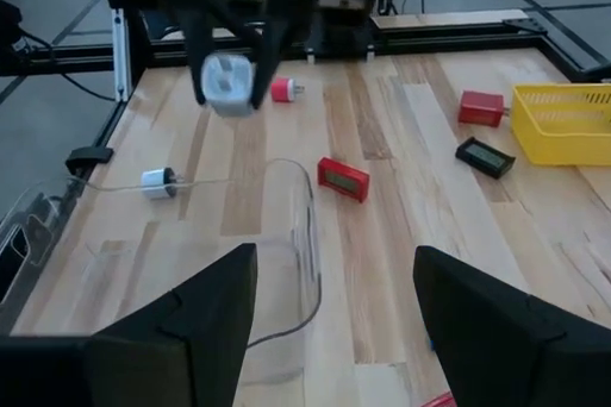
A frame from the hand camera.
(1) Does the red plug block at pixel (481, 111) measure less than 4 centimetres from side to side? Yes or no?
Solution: no
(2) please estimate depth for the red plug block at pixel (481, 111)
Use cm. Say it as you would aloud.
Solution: fifty-four centimetres
